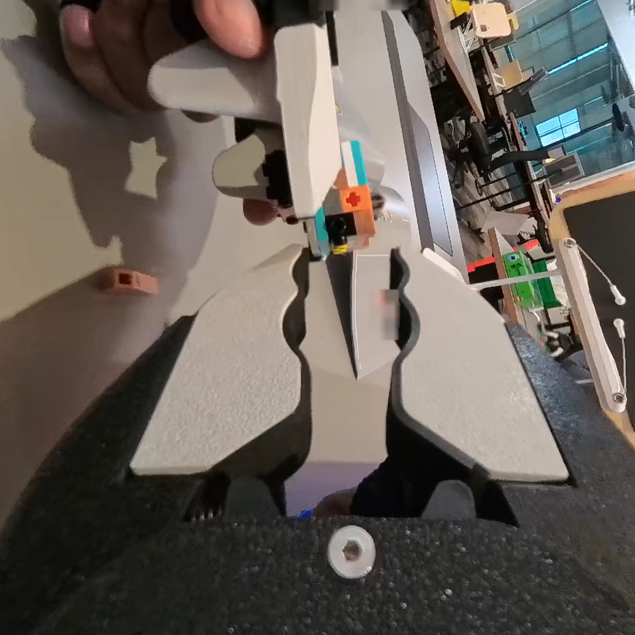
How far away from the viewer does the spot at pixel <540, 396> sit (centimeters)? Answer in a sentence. Seen from the camera, the spot at pixel <540, 396> lies at a depth of 7.5 centimeters.
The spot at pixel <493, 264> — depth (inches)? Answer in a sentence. From where the picture was taken, the spot at pixel <493, 264> is about 67.7 inches away.
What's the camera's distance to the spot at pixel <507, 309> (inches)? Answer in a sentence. Along the camera's viewing axis, the spot at pixel <507, 309> is 69.0 inches out.
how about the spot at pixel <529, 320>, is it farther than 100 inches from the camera No
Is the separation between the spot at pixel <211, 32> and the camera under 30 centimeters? Yes
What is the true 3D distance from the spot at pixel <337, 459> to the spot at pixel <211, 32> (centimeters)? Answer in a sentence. The estimated distance from the spot at pixel <211, 32> to the spot at pixel <337, 459> is 24.7 centimeters.
